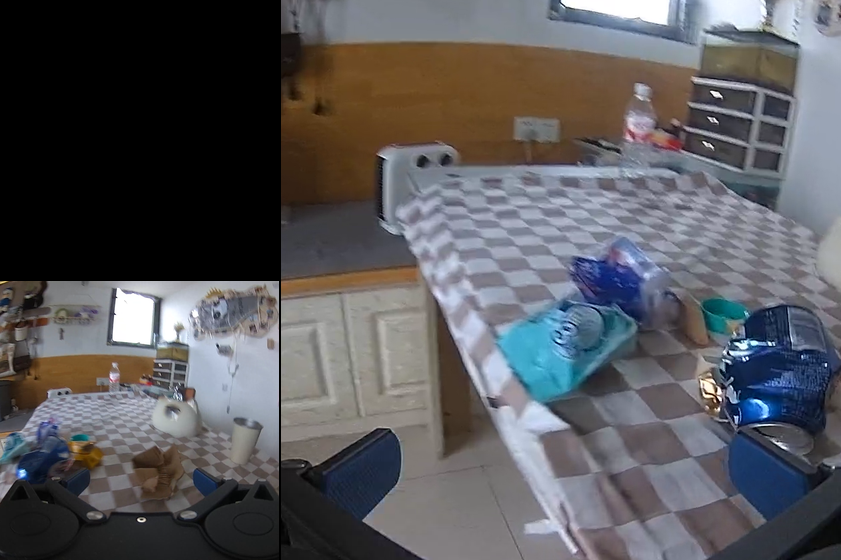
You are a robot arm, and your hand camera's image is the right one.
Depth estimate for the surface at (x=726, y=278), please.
Depth: 22.7 inches.
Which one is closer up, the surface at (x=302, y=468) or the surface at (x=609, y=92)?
I'd say the surface at (x=302, y=468).
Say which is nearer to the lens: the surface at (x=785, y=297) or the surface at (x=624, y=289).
Closer: the surface at (x=624, y=289)
